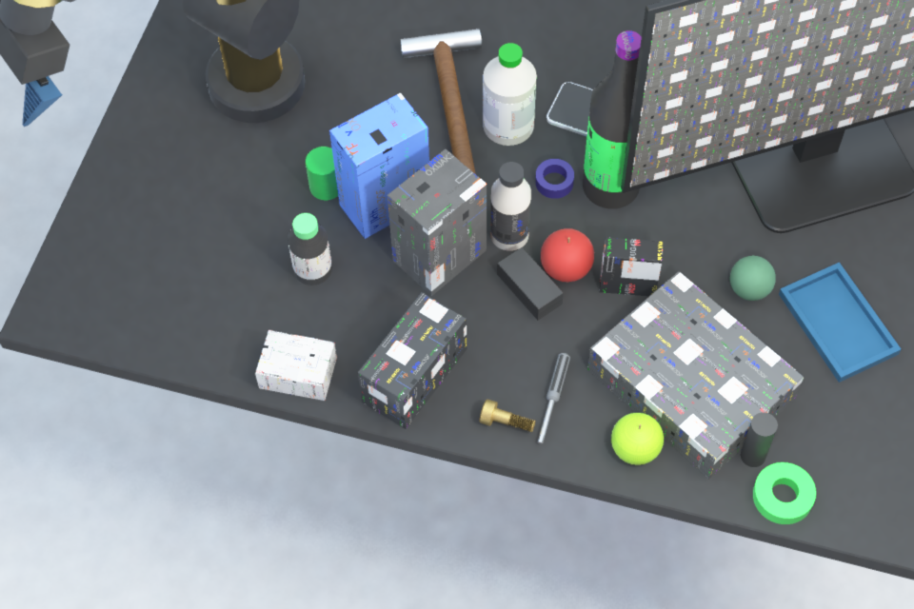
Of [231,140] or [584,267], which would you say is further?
[231,140]

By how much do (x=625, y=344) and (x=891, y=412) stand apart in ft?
1.109

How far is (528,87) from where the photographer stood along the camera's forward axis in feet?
6.845

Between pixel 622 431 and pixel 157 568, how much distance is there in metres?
1.046

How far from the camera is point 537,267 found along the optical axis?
204.7 cm

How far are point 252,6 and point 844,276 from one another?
2.694 feet

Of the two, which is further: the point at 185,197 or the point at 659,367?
the point at 185,197

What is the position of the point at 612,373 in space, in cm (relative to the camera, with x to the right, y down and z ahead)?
(18.8, 8.3, 195.5)

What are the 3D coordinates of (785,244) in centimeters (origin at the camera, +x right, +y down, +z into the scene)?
(42.6, -7.8, 209.6)

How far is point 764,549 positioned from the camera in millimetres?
2652

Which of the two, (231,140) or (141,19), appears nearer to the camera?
(231,140)

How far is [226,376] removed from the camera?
2.011 meters

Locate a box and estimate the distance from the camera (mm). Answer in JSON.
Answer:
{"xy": [412, 360], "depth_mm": 1927}

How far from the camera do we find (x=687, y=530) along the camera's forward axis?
8.760ft

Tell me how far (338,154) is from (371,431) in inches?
13.60

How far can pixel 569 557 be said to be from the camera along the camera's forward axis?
8.693 feet

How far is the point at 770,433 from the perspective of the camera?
186.6 centimetres

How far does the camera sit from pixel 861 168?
2.140 meters
